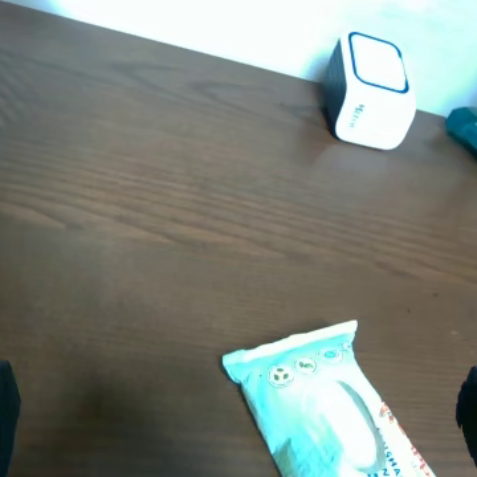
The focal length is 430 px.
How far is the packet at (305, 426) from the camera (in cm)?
22.2
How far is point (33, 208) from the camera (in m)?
0.290
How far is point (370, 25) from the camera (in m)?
0.548
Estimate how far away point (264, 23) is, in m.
0.534
